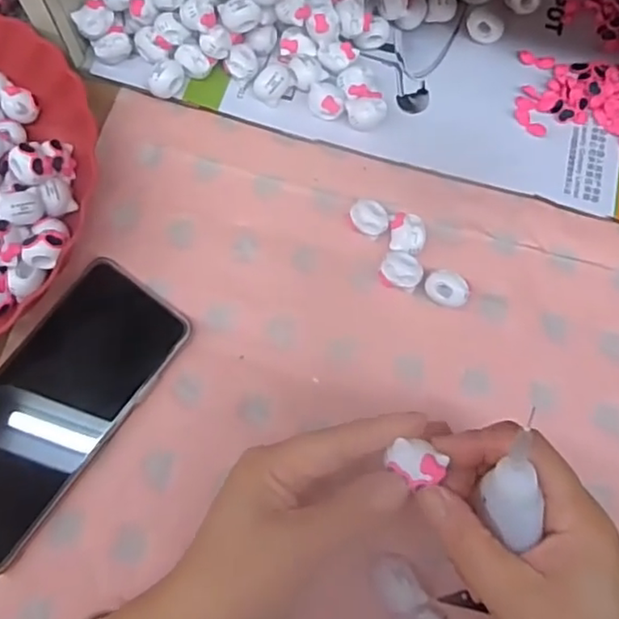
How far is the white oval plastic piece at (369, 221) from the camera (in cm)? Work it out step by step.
Edge pixels: (349, 218), (389, 218)
True size ≈ 2.5 cm
Size in pixels = 389 − 349 = 40 px
Focal length ≈ 610 px
Distance = focal length × true size ÷ size in pixels = 610 × 2.5 ÷ 40 = 38.1 cm
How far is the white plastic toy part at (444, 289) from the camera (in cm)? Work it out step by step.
Edge pixels: (423, 289), (469, 289)
True size ≈ 2.8 cm
Size in pixels = 469 − 423 = 46 px
Distance = focal length × true size ÷ size in pixels = 610 × 2.8 ÷ 46 = 37.1 cm
